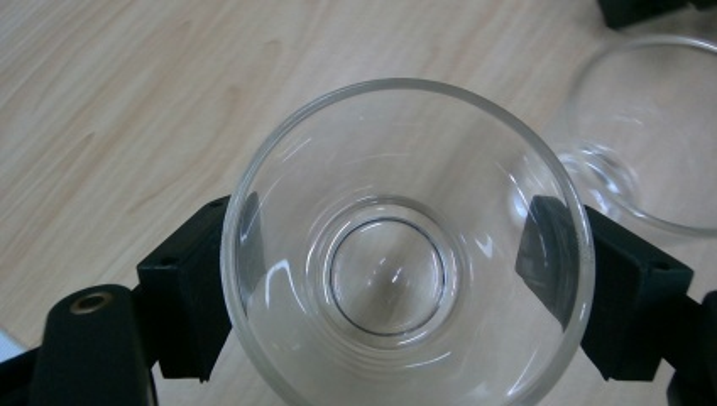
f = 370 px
Which one is more in the foreground, the point at (197,268) or the point at (464,29)?
point at (197,268)
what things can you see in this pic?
two clear glass containers, black gripper fingers, a wood-look surface
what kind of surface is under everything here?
it's a light wood-grain surface, like a tabletop.
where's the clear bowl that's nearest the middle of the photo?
it's between the two black gripper fingers.
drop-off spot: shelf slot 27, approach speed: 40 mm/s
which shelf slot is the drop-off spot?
slot 27
Of the two, the wooden table @ (127,102) and the point at (604,161), which is closest to the camera?
point at (604,161)
